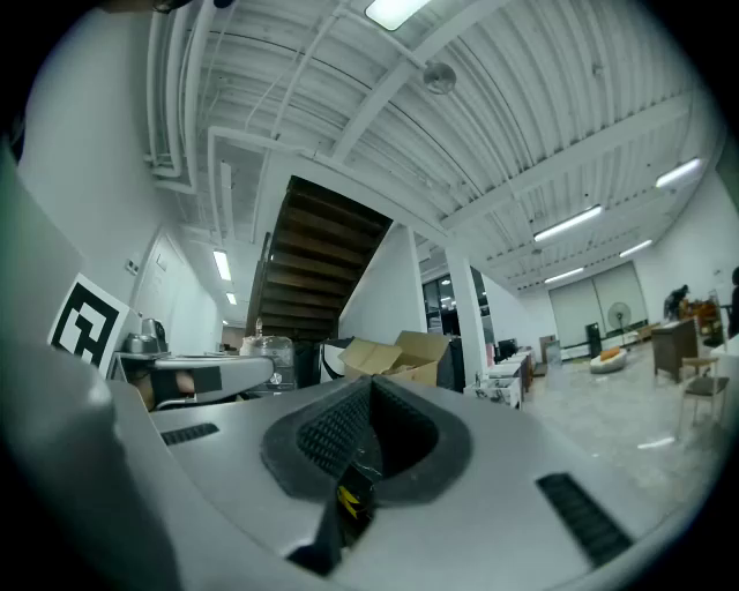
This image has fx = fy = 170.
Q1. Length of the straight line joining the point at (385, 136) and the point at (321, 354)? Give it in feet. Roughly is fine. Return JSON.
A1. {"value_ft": 8}

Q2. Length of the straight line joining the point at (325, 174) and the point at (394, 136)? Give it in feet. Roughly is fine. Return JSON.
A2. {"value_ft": 2}

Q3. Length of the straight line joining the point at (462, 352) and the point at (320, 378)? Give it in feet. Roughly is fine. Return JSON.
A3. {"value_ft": 6}

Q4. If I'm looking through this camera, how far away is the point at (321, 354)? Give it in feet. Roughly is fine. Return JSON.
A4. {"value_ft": 6}

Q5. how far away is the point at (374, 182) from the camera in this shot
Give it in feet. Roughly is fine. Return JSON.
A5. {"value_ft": 5}

